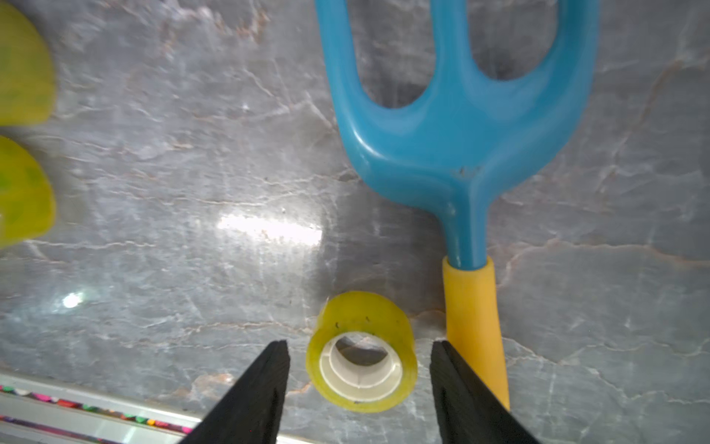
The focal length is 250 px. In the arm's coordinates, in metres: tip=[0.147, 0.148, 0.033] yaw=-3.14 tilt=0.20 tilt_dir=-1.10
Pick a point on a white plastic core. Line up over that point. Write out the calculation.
White plastic core: at (361, 383)
Spot straight below the gripper: (359, 342)
Error right in the image ≈ 0.001 m
Error up in the image ≈ -0.026 m
Image right, in the arm's axes = (cos(yaw), sin(yaw)) = (cos(-3.14), sin(-3.14)) = (-1.000, -0.002)
Image up, in the arm's axes = (-sin(yaw), cos(yaw)) = (0.002, -1.000)
Move = error right · image right + error up · image up = 0.001 · (-1.000, -0.002) + (-0.026) · (0.002, -1.000) = (-0.001, 0.026) m
New position = tip + move = (0.147, 0.148) + (-0.001, 0.026) = (0.146, 0.174) m
Distance to move = √((-0.001)² + 0.026²) = 0.026 m
Lined up to begin with (within 0.02 m)? 0.026 ≥ 0.02, so no
